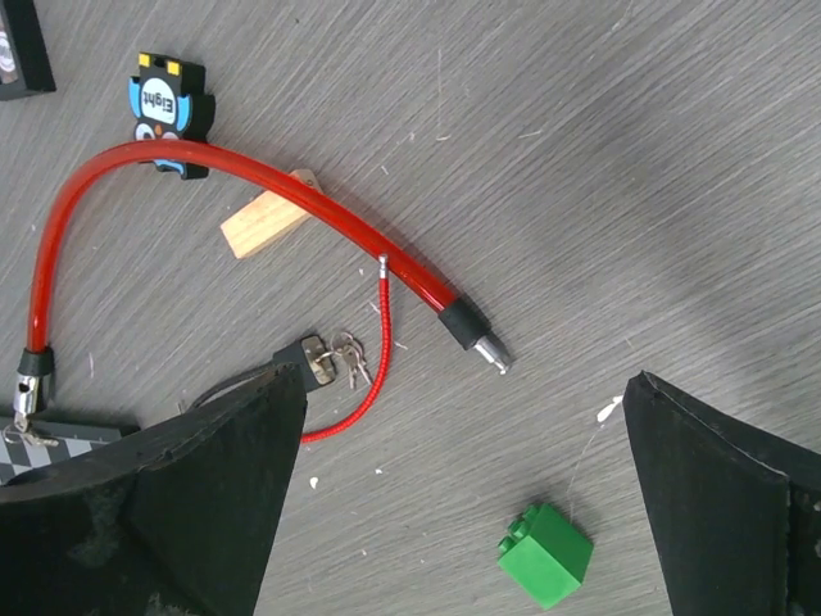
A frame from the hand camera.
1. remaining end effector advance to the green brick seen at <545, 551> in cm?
About 0.8cm.
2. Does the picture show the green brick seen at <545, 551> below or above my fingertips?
In the picture, the green brick seen at <545, 551> is below the fingertips.
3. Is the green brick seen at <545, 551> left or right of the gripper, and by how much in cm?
Roughly 4.1cm right.
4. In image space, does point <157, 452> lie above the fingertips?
No.
